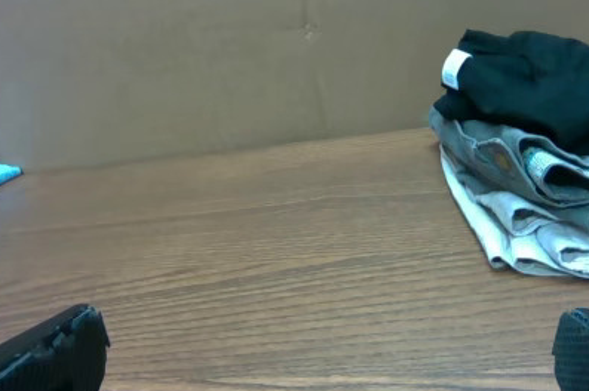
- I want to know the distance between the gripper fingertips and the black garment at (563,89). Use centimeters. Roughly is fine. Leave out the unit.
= 34
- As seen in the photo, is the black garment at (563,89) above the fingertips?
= yes
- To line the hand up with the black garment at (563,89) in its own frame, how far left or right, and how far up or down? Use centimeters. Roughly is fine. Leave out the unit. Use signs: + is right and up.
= [18, -4]
